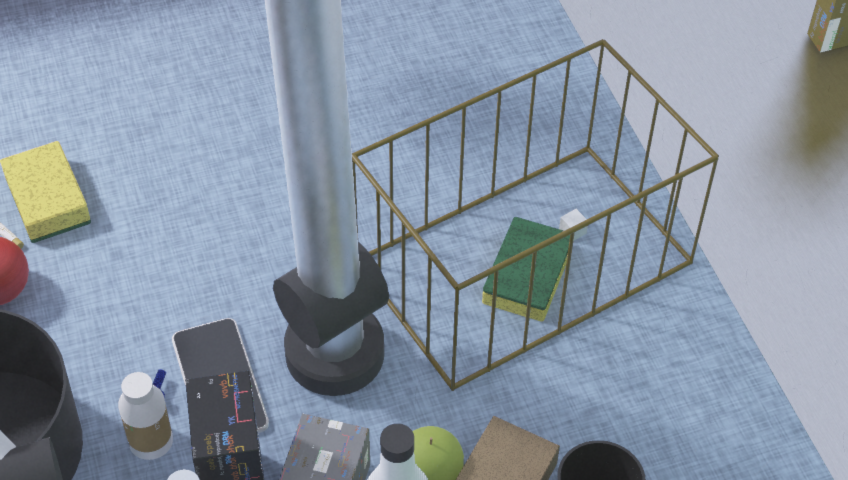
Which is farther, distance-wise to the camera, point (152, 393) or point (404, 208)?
point (404, 208)

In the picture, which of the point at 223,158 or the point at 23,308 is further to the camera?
the point at 223,158

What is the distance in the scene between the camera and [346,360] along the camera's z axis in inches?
63.22

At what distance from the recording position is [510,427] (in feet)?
5.097

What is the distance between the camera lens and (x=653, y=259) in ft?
5.697

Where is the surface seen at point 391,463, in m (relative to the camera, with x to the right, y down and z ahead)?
(-0.028, 0.195, 1.330)

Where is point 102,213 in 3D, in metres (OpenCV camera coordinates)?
(-0.373, -0.031, 1.770)

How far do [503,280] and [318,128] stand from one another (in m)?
0.419

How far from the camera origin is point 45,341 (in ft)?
5.049

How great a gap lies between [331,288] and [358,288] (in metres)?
0.036

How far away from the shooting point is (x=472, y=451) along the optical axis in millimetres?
1536

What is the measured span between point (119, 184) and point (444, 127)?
395 millimetres

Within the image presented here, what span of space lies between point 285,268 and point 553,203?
32.3 centimetres

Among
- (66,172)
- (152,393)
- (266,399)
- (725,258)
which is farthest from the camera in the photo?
(725,258)

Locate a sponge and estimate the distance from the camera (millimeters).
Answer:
(520, 271), 1688 millimeters

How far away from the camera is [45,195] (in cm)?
174.1

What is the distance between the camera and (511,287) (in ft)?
5.495

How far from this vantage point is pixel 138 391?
149.5 cm
